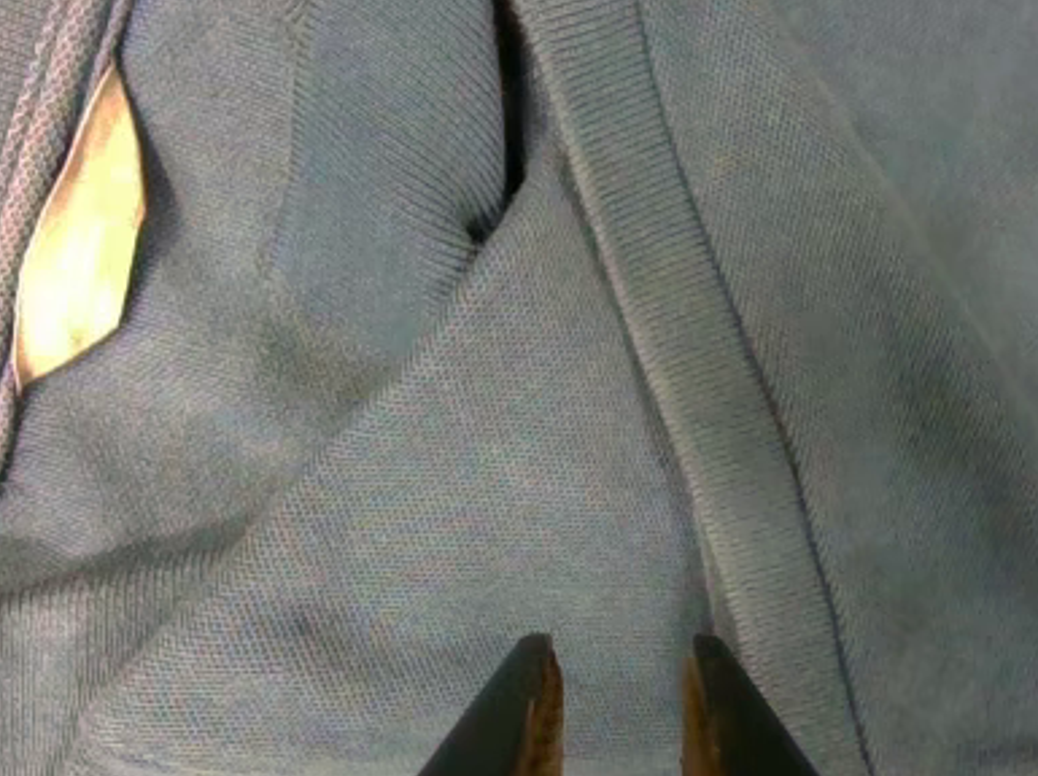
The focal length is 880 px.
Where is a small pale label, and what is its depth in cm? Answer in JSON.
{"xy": [74, 281], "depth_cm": 13.4}
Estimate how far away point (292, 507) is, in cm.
13.5
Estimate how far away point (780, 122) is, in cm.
15.0
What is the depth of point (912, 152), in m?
0.166
